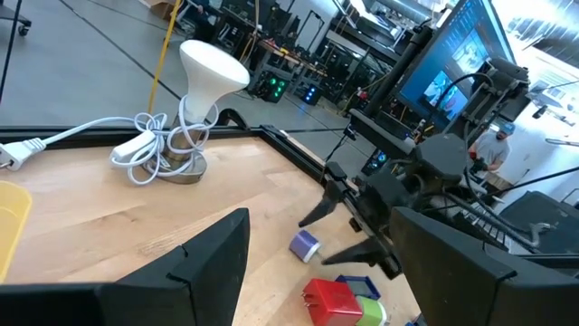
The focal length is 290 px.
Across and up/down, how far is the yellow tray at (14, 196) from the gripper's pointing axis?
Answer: 7.4 inches to the left / 1.0 inches down.
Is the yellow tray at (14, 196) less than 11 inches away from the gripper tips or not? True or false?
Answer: True.
